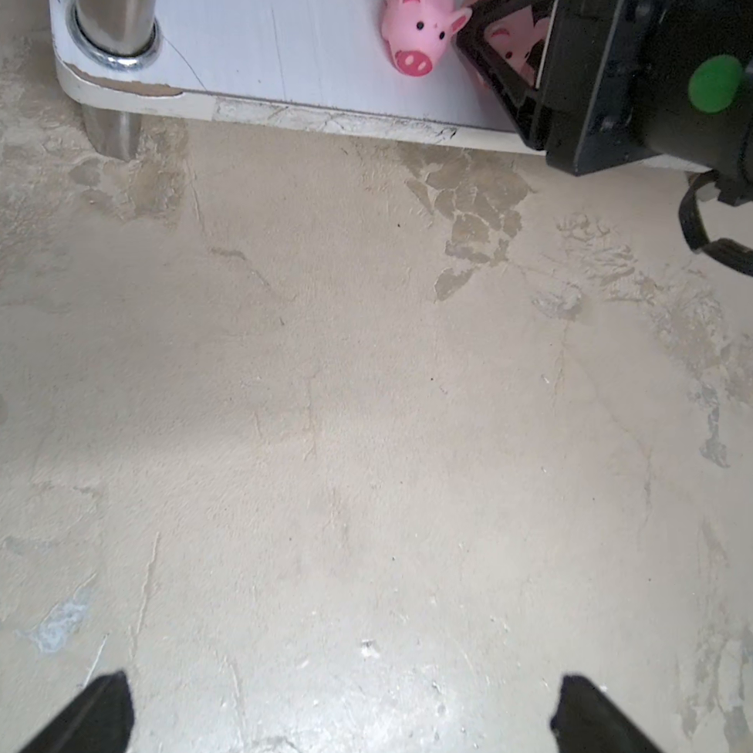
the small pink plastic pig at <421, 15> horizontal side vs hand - right
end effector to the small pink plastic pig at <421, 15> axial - 0.195 m
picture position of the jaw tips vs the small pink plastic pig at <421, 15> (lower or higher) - lower
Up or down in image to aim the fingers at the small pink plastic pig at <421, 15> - up
